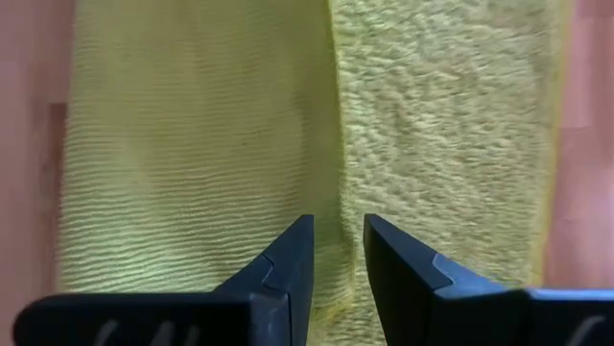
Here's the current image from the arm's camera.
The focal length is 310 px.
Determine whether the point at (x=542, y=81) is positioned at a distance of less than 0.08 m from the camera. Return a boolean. False
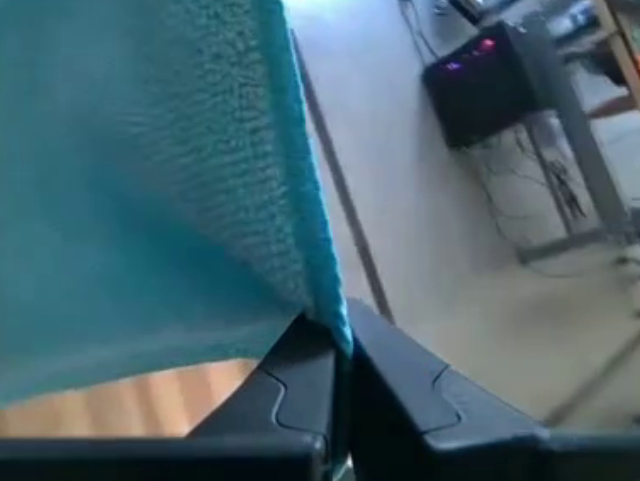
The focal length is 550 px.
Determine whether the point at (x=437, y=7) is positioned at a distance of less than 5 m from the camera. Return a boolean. True
